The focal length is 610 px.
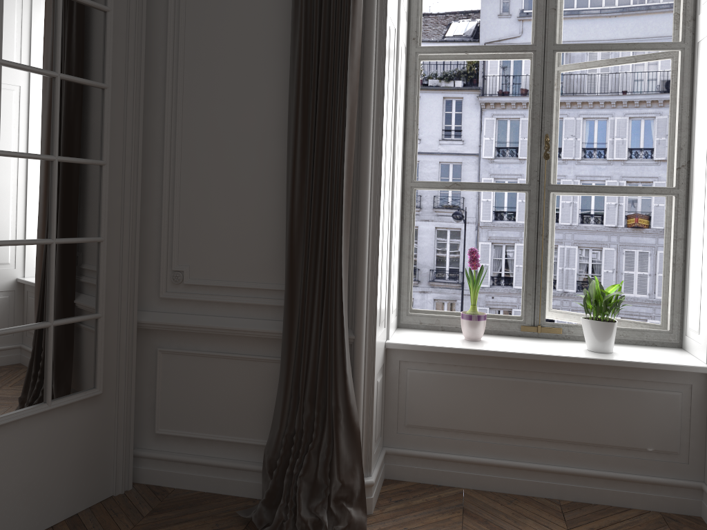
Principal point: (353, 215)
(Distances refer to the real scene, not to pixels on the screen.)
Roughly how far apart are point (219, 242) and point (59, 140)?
0.81 meters

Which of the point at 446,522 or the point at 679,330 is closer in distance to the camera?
the point at 446,522

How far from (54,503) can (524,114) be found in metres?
5.05

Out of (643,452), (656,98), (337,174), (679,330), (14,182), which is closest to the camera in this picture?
(14,182)

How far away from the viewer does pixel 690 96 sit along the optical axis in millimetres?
3076

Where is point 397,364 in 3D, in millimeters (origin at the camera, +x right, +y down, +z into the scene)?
(219, 746, 3047)

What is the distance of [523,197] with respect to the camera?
19.8 ft

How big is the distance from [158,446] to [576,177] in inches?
179

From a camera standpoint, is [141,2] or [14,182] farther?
[141,2]

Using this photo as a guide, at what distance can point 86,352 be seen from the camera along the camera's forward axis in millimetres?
2624

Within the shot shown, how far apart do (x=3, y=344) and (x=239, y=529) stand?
3.91 feet

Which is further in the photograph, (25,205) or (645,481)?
(645,481)

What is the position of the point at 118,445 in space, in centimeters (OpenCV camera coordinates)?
(-107, 105, 277)

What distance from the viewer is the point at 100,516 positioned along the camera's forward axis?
259 centimetres

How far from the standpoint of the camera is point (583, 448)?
2881mm

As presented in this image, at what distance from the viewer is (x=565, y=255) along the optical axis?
5.92m

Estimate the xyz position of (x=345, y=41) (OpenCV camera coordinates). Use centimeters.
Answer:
(-3, -75, 265)

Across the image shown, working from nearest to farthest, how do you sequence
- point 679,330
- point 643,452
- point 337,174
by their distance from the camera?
point 337,174 < point 643,452 < point 679,330

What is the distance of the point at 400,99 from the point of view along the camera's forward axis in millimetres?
3145

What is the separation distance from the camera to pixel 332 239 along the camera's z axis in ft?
8.61

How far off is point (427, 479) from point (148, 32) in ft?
8.41

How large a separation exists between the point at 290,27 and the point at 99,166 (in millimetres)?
1045

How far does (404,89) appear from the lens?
332 cm
